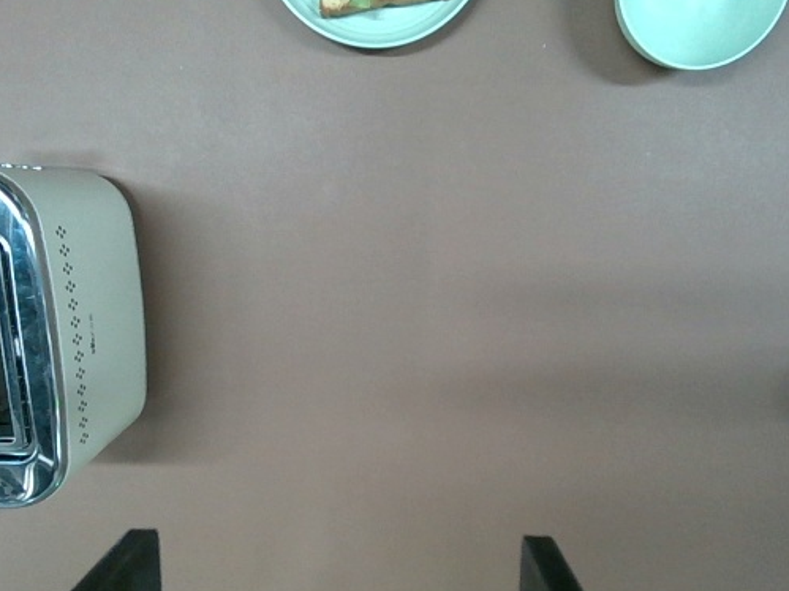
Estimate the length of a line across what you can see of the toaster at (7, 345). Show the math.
Real span ≈ 25.7 cm
Edge pixels: (7, 163), (7, 506)
Span in the image = 506 − 163 = 343 px
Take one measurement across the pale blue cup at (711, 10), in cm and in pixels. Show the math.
Real span ≈ 13.0 cm
Edge pixels: (615, 10), (781, 10)
Span in the image = 781 − 615 = 166 px
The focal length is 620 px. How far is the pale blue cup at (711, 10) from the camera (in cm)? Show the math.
Depth = focal length × real span ÷ span in the image = 620 × 13.0 ÷ 166 = 48.6 cm
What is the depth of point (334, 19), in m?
0.53
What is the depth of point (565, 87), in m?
0.55
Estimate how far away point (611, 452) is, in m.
0.62
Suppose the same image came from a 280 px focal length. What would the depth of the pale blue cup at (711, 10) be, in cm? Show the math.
Depth = focal length × real span ÷ span in the image = 280 × 13.0 ÷ 166 = 21.9 cm
